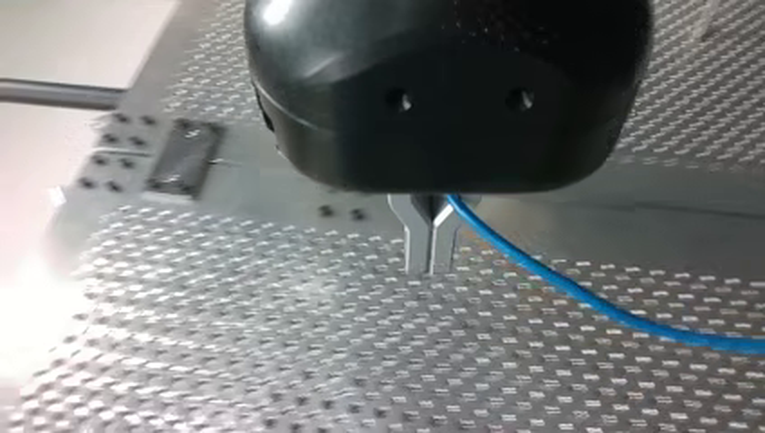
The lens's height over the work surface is 41 cm.
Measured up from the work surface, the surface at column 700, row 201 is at 0 cm.
